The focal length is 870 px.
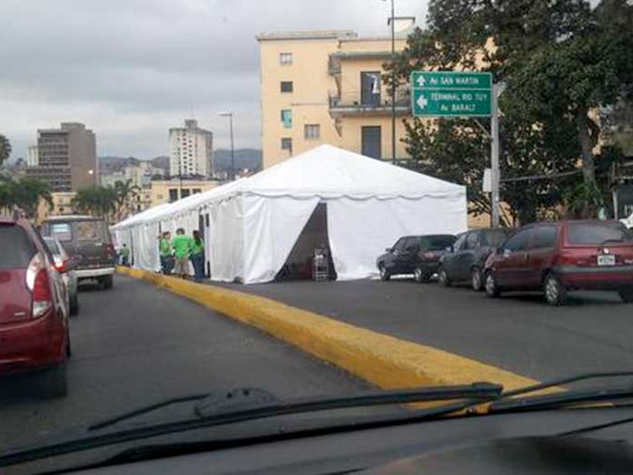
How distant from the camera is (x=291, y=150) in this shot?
227 feet

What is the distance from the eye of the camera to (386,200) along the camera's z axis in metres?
24.2

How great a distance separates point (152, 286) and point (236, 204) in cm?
372

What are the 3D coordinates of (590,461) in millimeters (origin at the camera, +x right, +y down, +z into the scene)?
(843, 690, 2667)

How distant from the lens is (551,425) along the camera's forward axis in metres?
3.46

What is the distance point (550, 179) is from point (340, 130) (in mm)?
24744

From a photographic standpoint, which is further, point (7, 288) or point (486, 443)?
point (7, 288)

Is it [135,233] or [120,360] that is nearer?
[120,360]

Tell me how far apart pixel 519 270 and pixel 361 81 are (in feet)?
133

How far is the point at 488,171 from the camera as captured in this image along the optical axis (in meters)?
23.1

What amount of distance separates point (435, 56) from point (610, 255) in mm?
17817

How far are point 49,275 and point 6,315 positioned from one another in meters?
0.59

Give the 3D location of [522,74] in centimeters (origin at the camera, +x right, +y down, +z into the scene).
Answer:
(630, -497, 2644)

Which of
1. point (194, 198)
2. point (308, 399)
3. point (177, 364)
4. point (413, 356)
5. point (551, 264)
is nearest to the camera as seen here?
point (308, 399)

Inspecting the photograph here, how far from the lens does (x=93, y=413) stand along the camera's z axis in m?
6.95

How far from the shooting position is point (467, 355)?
8763 millimetres

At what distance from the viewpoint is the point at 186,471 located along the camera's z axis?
2.85m

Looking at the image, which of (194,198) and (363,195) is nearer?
(363,195)

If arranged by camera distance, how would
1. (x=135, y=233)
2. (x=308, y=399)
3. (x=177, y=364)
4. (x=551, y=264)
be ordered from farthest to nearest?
(x=135, y=233)
(x=551, y=264)
(x=177, y=364)
(x=308, y=399)

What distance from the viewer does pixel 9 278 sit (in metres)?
7.13

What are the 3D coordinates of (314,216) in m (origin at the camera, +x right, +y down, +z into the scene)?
(-0.05, -0.64, 25.94)

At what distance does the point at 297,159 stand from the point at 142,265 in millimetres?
19174

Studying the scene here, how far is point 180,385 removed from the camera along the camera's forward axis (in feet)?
26.1
